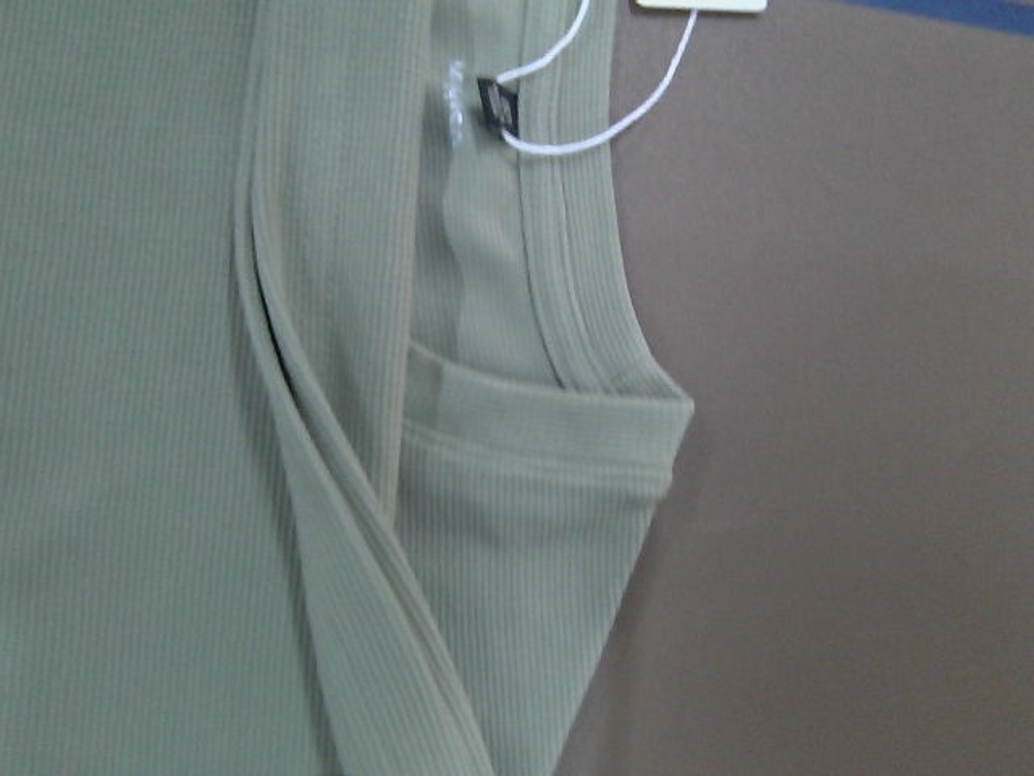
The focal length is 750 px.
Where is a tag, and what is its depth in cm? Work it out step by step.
Position in the image: (496, 97)
Endpoints: (496, 83), (500, 133)
Span in pixels = √((500 - 496)² + (133 - 83)²) = 50 px
Actual span ≈ 1.3 cm
Depth = focal length × actual span / span in pixels = 750 × 1.3 / 50 = 19.5 cm
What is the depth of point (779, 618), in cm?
20.9
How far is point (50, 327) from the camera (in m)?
0.18
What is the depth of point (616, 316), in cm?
20.2
